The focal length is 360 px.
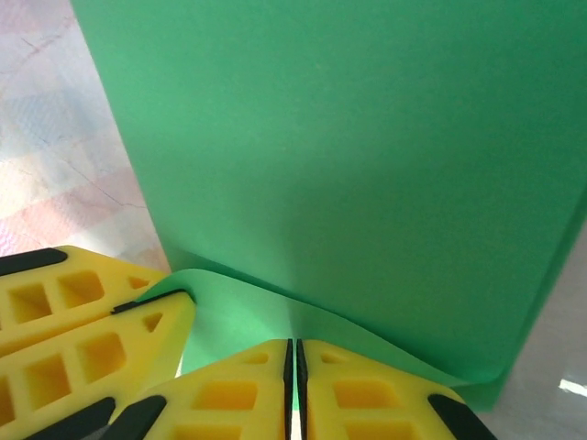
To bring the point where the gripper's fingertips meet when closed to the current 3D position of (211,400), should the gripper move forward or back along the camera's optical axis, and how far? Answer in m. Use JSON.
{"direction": "back", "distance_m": 0.024}

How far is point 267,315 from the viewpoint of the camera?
9.5 centimetres

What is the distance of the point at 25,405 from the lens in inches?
3.05

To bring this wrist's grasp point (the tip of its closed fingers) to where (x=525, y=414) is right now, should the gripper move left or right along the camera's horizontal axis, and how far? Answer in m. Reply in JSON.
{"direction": "right", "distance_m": 0.041}

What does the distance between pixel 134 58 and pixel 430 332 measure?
0.084m

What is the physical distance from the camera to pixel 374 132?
0.055 metres

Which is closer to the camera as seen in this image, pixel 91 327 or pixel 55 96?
pixel 91 327

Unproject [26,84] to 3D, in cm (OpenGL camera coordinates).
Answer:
(-9.0, 4.7, -12.2)

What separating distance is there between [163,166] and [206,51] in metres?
0.037

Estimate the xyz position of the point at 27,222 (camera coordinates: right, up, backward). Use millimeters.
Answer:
(-155, -1, -211)

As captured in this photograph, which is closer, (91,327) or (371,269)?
(371,269)

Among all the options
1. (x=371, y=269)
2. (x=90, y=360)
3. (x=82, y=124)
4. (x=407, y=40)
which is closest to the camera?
(x=407, y=40)

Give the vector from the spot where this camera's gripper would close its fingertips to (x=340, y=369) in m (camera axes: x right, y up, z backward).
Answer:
(0.009, 0.006, 0.021)

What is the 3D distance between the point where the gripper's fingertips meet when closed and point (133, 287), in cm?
5.3

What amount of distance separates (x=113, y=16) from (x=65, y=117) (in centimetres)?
5.3

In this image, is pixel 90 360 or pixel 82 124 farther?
pixel 82 124

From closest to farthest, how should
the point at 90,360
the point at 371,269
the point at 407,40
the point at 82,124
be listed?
1. the point at 407,40
2. the point at 371,269
3. the point at 90,360
4. the point at 82,124

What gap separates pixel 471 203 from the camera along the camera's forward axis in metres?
0.050

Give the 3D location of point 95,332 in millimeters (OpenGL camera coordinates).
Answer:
(-49, -28, -91)

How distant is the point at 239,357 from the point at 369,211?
0.043 meters

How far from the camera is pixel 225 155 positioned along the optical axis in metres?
0.078

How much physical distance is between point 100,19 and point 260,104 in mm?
47

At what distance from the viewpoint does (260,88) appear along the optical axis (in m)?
0.064

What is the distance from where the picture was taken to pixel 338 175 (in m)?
0.062

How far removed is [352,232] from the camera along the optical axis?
6.6 centimetres

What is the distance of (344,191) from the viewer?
6.3 centimetres
